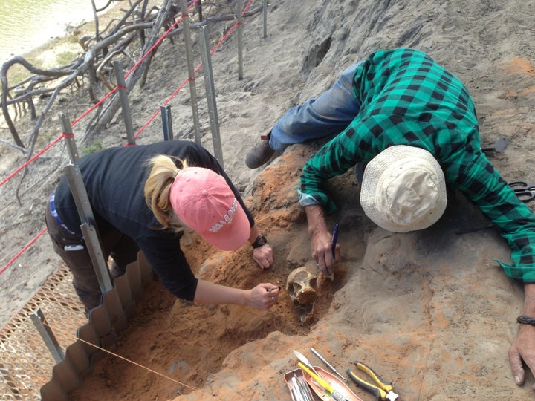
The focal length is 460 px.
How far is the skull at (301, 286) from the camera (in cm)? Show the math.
Opposite edges: (301, 267), (301, 305)
Physical size across the view ≈ 20.2 cm
Apparent size = 305 - 267 = 38 px
Depth = focal length * physical size / apparent size = 460 * 20.2 / 38 = 244.5 cm
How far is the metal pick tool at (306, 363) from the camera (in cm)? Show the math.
Opposite edges: (293, 350), (316, 374)
Physical size across the view ≈ 13.7 cm
Apparent size = sqrt((316 - 293)^2 + (374 - 350)^2) = 33 px
Depth = focal length * physical size / apparent size = 460 * 13.7 / 33 = 191.0 cm
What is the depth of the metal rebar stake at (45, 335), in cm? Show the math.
Opposite edges: (34, 311), (61, 362)
Physical size across the view ≈ 28.2 cm
Apparent size = sqrt((61 - 34)^2 + (362 - 311)^2) = 58 px
Depth = focal length * physical size / apparent size = 460 * 28.2 / 58 = 223.7 cm
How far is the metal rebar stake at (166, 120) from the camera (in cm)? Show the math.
Opposite edges: (165, 105), (168, 140)
Physical size across the view ≈ 25.0 cm
Apparent size = sqrt((168 - 165)^2 + (140 - 105)^2) = 35 px
Depth = focal length * physical size / apparent size = 460 * 25.0 / 35 = 328.6 cm
